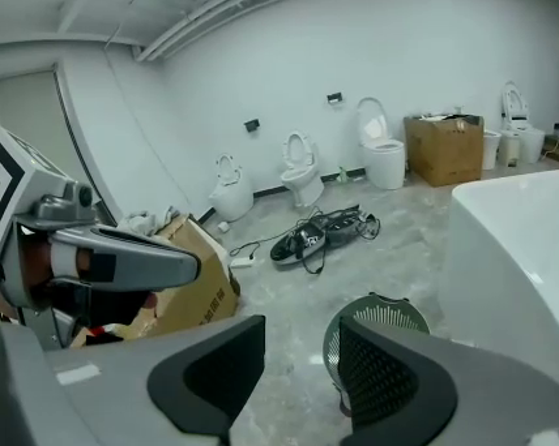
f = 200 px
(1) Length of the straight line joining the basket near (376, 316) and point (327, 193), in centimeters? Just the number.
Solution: 177.9
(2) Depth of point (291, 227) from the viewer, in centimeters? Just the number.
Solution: 184.7
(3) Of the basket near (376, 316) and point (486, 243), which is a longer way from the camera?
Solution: basket near (376, 316)
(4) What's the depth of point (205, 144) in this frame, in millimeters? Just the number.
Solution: 2701
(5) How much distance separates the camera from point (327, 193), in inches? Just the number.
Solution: 89.0
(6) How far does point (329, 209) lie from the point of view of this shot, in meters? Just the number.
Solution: 1.903
